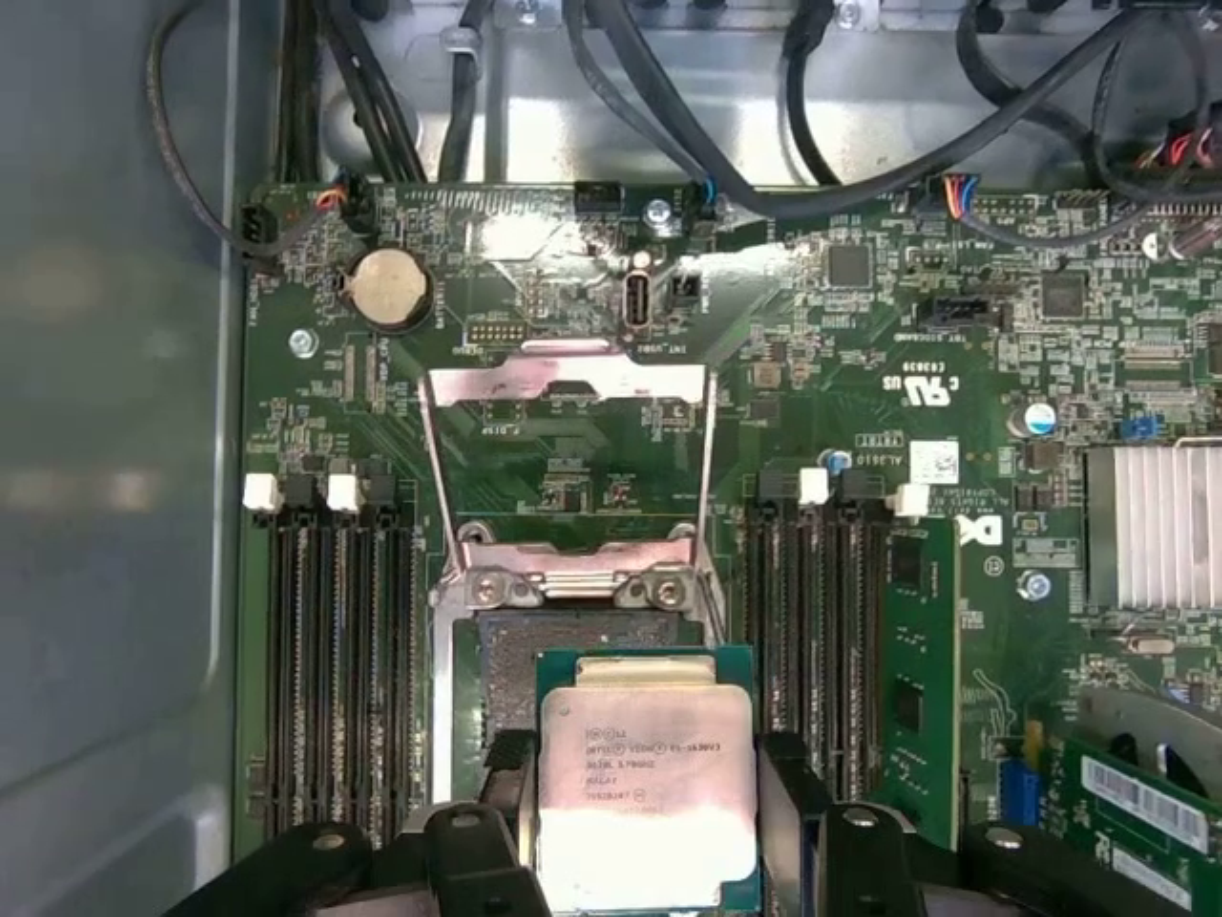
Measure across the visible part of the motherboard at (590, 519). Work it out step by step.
Real size ≈ 24.3 cm
Edge pixels: (245, 519), (1207, 519)
Size in pixels = 1207 - 245 = 962 px
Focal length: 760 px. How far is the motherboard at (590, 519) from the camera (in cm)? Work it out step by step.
Distance = focal length * real size / size in pixels = 760 * 24.3 / 962 = 19.2 cm
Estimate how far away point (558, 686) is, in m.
0.155
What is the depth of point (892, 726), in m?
0.187
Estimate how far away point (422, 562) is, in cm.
19.9
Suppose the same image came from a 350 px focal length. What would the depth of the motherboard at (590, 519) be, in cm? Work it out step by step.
Distance = focal length * real size / size in pixels = 350 * 24.3 / 962 = 8.8 cm
